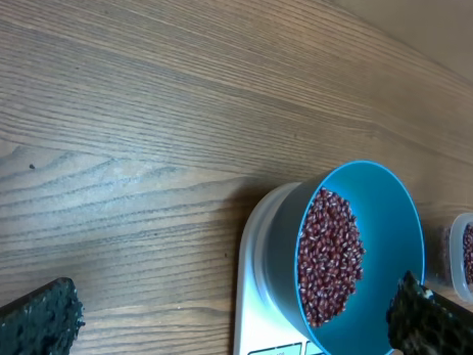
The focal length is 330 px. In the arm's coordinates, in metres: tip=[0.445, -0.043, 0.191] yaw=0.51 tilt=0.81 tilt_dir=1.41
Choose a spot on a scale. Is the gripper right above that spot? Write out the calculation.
Scale: pixel (269, 342)
Going straight down, the gripper lands at: (101, 252)
Error right in the image ≈ 0.150 m
Error up in the image ≈ -0.085 m
Image right, in the arm's axes = (cos(yaw), sin(yaw)) = (cos(0.51), sin(0.51)) = (0.873, 0.488)
Image up, in the arm's axes = (-sin(yaw), cos(yaw)) = (-0.488, 0.873)
Move = error right × image right + error up × image up = 0.150 × (0.873, 0.488) + (-0.085) × (-0.488, 0.873) = (0.172, -0.001) m
New position = tip + move = (0.445, -0.043) + (0.172, -0.001) = (0.617, -0.044) m
Length of the move = √(0.172² + (-0.001)²) = 0.172 m
Lined up (within 0.02 m)? 0.172 ≥ 0.02, so no
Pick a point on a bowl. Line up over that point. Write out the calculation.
Bowl: pixel (350, 338)
Going straight down, the gripper lands at: (101, 252)
Error right in the image ≈ 0.204 m
Error up in the image ≈ -0.076 m
Image right, in the arm's axes = (cos(yaw), sin(yaw)) = (cos(0.51), sin(0.51)) = (0.873, 0.488)
Image up, in the arm's axes = (-sin(yaw), cos(yaw)) = (-0.488, 0.873)
Move = error right × image right + error up × image up = 0.204 × (0.873, 0.488) + (-0.076) × (-0.488, 0.873) = (0.215, 0.033) m
New position = tip + move = (0.445, -0.043) + (0.215, 0.033) = (0.660, -0.010) m
Length of the move = √(0.215² + 0.033²) = 0.218 m
Lined up before moving (within 0.02 m)? 0.218 ≥ 0.02, so no
